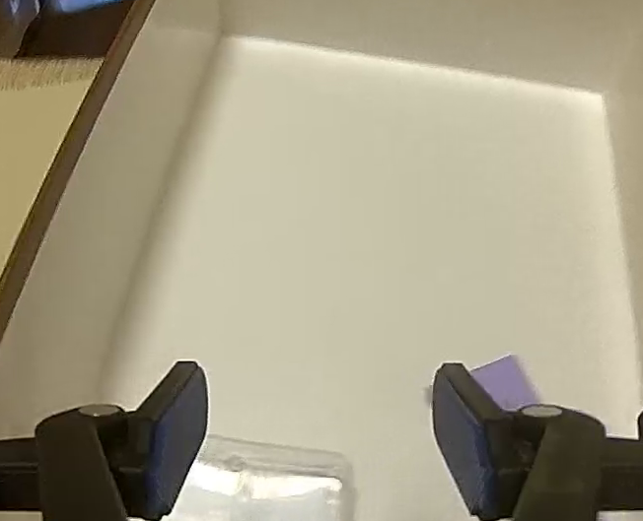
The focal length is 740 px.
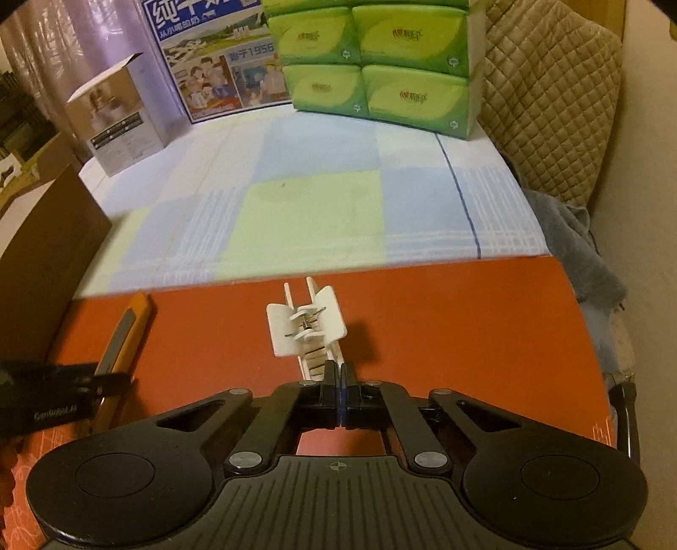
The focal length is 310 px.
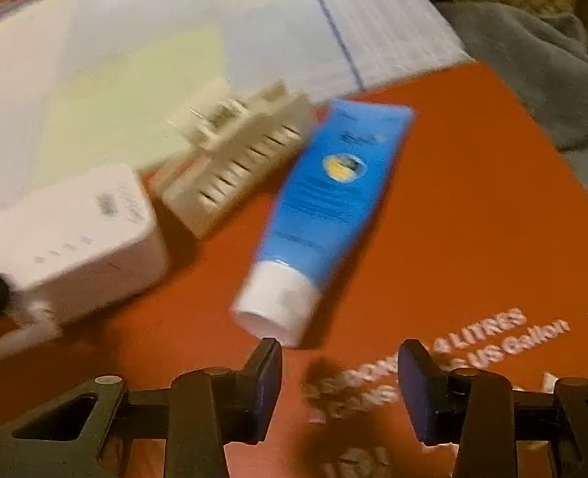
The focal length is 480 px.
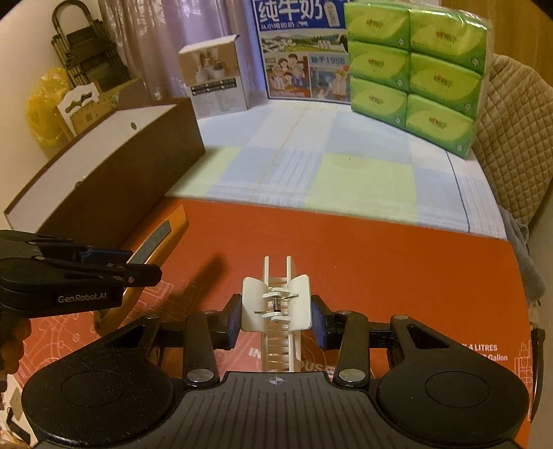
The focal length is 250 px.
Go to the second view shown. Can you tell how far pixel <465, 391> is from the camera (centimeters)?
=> Approximately 18.4 cm.
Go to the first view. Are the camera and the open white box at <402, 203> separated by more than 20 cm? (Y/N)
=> Y.
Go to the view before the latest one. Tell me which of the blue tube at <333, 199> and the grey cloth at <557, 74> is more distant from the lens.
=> It's the grey cloth.
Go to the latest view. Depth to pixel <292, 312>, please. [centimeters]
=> It's about 13.7 cm away.
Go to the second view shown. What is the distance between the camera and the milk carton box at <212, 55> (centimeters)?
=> It's about 37.9 cm away.
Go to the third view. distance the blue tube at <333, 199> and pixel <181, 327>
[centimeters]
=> I get 9.2 cm.
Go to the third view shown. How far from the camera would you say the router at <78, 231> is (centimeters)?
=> About 21.3 cm.
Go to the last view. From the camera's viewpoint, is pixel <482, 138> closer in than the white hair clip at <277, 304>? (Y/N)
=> N.
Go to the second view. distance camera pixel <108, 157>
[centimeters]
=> 42.6 cm, roughly.
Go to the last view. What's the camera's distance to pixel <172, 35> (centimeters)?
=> Estimated at 119.6 cm.
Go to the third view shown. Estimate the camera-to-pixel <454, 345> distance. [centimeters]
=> 18.6 cm from the camera.
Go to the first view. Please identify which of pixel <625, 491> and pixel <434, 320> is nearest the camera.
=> Pixel <625, 491>, by the look of it.
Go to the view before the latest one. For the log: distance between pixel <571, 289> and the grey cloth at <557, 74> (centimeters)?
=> 40.7 cm or so.
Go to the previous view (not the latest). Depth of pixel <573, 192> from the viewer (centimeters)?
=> Approximately 20.7 cm.
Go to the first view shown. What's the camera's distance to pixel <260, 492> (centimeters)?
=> That's 28.7 cm.
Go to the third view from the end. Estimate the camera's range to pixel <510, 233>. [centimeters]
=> It's about 24.5 cm away.
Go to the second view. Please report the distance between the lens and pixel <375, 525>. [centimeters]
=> It's 4.1 cm away.
